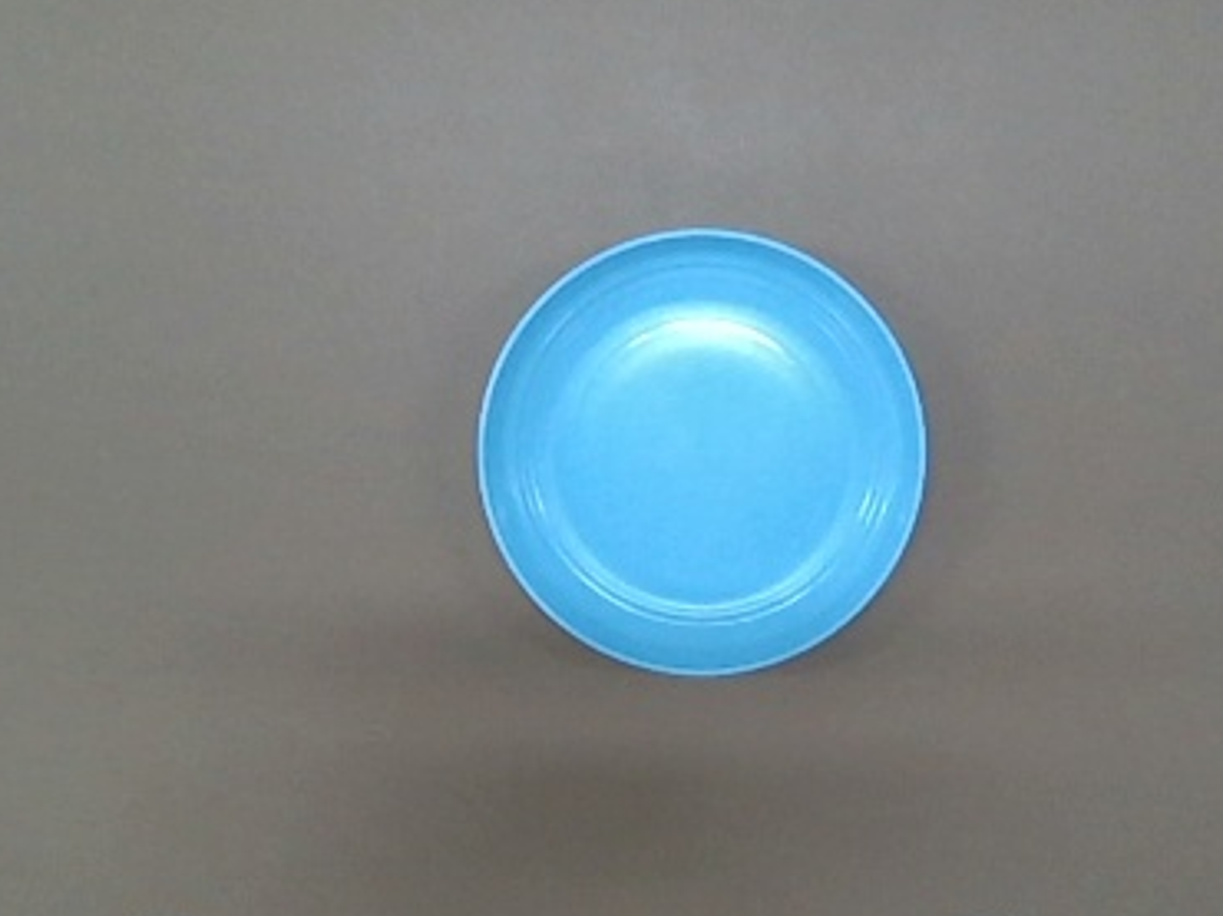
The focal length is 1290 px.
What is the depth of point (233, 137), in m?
0.58
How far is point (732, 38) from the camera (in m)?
0.57
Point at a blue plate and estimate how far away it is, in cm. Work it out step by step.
Pixel: (699, 444)
Endpoints: (480, 451), (923, 451)
Size in the image = 923 - 480 = 443 px
True size ≈ 19.5 cm
Depth = focal length * true size / size in the image = 1290 * 19.5 / 443 = 56.8 cm
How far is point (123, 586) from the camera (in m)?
0.60
